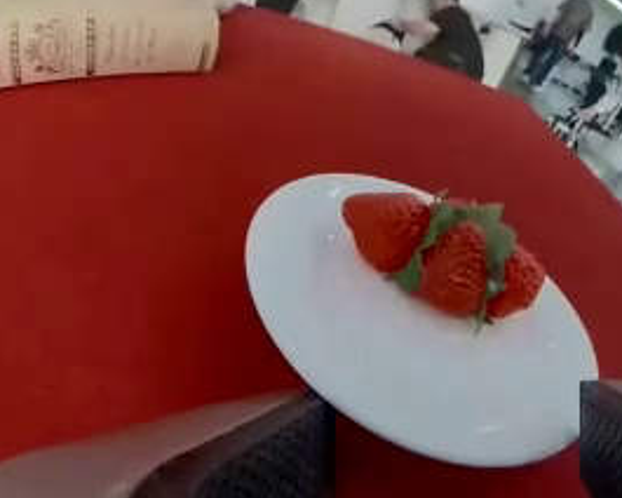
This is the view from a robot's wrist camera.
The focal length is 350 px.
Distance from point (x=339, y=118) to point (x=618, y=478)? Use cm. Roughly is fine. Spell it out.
twenty-five centimetres
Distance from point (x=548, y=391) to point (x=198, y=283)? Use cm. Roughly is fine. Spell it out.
fourteen centimetres
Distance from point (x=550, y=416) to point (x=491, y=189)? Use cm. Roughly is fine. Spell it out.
seventeen centimetres
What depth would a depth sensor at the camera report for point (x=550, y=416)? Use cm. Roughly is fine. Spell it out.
ten centimetres
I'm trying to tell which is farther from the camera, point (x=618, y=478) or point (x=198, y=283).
point (x=198, y=283)
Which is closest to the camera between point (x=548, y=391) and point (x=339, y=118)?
point (x=548, y=391)
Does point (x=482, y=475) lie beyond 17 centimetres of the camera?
no
